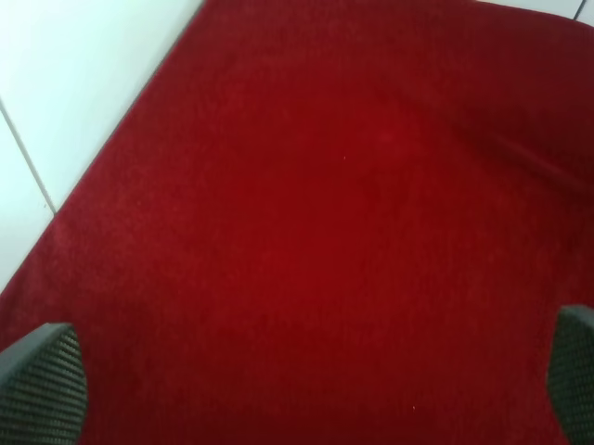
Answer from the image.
Of the point at x=229, y=367 and the point at x=365, y=148, the lower depth value goes to the point at x=229, y=367.
Depth comparison of the point at x=2, y=132 and the point at x=509, y=108: the farther is the point at x=509, y=108.
The z-distance from the camera to the point at x=263, y=335 is 15.0 in.
